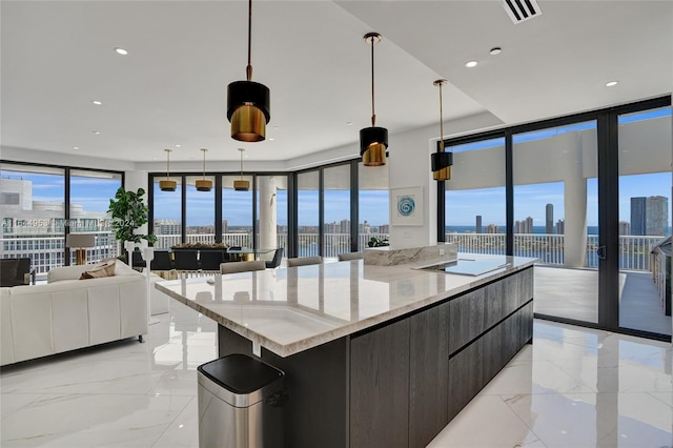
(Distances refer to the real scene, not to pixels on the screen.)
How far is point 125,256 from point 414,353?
255 inches

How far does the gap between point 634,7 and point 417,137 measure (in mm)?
3445

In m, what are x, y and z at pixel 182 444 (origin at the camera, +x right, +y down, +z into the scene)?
(-0.90, 1.28, 1.96)

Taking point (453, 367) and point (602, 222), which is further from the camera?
point (602, 222)

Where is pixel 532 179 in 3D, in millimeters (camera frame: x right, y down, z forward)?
(2631, -600, 4523)

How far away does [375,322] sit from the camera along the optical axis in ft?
4.42

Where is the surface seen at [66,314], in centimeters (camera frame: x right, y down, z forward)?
(-251, 85, 314)

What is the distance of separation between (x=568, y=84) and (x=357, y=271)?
270 centimetres

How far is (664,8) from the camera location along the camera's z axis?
6.77ft

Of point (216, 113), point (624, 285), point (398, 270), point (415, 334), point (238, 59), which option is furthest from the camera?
point (216, 113)

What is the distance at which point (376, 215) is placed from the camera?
675 centimetres

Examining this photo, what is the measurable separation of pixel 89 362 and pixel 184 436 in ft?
5.83

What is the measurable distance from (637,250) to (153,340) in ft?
18.1

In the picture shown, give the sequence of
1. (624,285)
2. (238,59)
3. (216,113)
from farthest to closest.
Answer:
1. (216,113)
2. (624,285)
3. (238,59)

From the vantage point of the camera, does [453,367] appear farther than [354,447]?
Yes

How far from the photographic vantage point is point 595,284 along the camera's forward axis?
13.6 feet

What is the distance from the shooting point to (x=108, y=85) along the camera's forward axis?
12.4 feet

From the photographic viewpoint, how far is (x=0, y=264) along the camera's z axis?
188 inches

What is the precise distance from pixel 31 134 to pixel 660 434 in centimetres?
849

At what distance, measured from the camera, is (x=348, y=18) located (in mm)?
2477

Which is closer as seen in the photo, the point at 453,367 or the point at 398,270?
the point at 453,367

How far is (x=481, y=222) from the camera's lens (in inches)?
201

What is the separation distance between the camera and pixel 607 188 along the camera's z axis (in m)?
3.94
